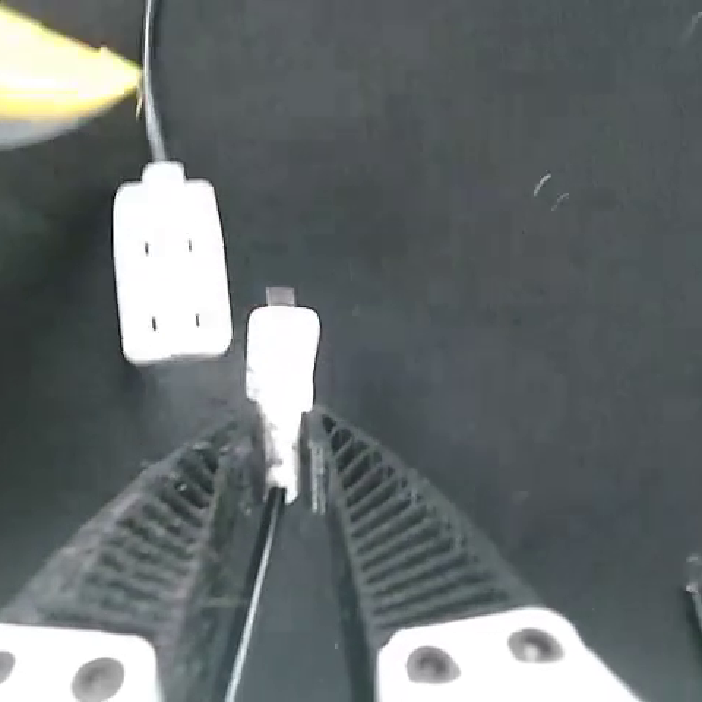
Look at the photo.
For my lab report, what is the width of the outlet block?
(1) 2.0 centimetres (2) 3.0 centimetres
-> (2) 3.0 centimetres
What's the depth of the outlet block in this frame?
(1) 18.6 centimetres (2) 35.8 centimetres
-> (1) 18.6 centimetres
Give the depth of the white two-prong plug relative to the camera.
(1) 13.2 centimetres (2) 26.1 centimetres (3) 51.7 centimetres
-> (1) 13.2 centimetres
